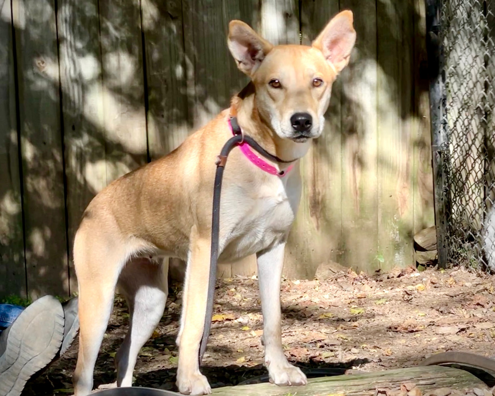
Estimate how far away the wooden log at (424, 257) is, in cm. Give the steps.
Opposite edges: (414, 257), (437, 257)
Physical span ~ 20.5 cm
Span in pixels = 437 - 414 = 23 px
Focal length ~ 720 px
Distance = focal length * physical span / span in pixels = 720 * 20.5 / 23 = 641.7 cm
